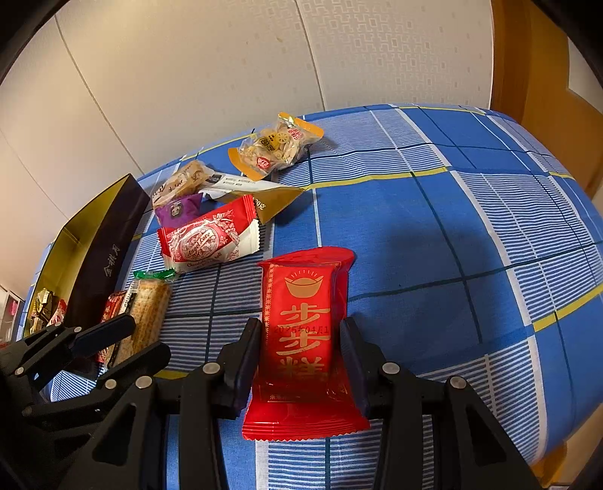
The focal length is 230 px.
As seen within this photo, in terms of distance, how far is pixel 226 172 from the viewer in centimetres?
25.3

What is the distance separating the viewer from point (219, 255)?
169 mm

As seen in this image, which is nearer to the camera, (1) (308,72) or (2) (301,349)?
(2) (301,349)

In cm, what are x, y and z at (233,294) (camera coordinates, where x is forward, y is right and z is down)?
(15.7, -4.6, 2.2)

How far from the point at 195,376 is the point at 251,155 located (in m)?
0.21

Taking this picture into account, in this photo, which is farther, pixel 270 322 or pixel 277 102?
pixel 277 102

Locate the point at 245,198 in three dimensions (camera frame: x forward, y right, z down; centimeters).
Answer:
(17.2, -4.1, -5.1)

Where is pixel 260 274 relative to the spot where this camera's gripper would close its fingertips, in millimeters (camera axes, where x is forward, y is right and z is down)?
(31, -28, -29)

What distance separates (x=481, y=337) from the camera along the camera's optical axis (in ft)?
0.32

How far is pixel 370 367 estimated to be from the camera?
76 millimetres

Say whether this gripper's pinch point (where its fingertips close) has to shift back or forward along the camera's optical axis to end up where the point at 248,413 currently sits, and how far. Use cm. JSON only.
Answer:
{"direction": "back", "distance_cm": 3.3}

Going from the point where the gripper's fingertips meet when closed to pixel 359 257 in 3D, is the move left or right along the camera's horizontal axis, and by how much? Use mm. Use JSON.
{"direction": "right", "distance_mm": 39}

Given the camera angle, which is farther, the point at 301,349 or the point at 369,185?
the point at 369,185

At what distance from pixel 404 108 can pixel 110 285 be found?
43.9cm

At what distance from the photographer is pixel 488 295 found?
10.8 centimetres

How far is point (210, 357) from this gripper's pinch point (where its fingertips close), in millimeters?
64

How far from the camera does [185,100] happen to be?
28.4 centimetres

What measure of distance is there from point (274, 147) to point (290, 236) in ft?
0.35

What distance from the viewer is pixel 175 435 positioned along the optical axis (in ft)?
0.35

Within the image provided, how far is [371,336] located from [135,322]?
16.9 centimetres

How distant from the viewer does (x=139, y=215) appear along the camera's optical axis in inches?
10.26

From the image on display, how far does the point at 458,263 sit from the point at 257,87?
366mm

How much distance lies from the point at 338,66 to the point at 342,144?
0.588 feet

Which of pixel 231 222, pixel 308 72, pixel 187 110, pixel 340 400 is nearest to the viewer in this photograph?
pixel 340 400

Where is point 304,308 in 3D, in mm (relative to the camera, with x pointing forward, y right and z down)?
(118, 3, 23)

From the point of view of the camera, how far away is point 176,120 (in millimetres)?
311

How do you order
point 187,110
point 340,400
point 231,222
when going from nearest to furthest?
point 340,400 → point 231,222 → point 187,110
